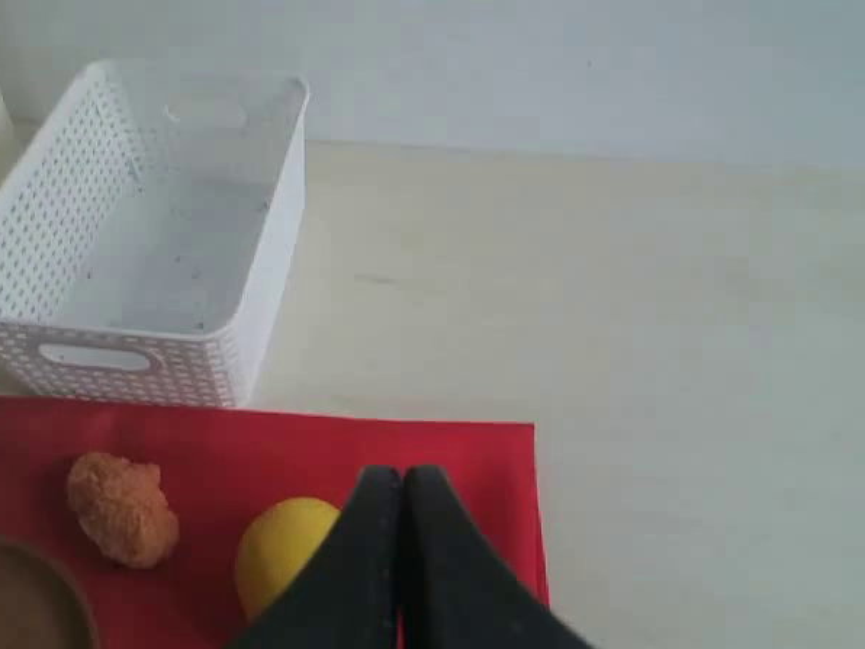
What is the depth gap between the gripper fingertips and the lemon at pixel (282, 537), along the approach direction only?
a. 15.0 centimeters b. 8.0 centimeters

a

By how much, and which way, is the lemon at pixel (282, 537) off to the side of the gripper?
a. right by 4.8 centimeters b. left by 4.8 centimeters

b

